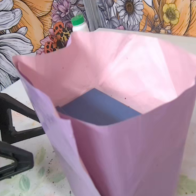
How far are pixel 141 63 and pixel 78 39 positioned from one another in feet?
0.23

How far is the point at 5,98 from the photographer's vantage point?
0.24 m

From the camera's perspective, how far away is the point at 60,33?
775 millimetres

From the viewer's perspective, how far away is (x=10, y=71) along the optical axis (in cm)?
68.3

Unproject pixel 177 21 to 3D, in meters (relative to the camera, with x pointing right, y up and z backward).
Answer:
(0.252, 0.217, -0.587)

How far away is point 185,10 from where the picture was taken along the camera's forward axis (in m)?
0.55

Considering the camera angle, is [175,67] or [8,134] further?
[8,134]

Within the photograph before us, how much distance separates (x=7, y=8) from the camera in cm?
64.0

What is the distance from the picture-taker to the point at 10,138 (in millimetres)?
247

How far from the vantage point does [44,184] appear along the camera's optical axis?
29.0 centimetres

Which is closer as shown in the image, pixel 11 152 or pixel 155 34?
pixel 11 152

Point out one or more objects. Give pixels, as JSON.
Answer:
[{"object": "gift box", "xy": [99, 111]}]

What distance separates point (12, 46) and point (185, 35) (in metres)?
0.58

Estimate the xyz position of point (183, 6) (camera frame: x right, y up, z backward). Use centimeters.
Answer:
(25.1, 24.4, -55.4)

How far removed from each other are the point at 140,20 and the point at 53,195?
629mm

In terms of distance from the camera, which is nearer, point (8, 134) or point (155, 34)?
point (8, 134)

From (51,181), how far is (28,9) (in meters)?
0.59

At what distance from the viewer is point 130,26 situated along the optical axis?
2.440 feet
